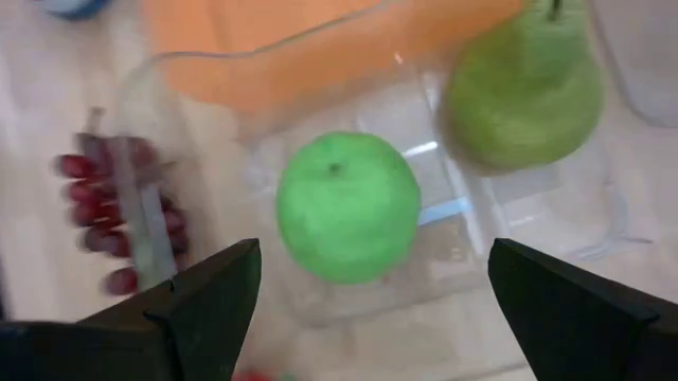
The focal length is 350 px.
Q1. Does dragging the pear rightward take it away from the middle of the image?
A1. yes

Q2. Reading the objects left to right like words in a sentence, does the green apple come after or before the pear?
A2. before

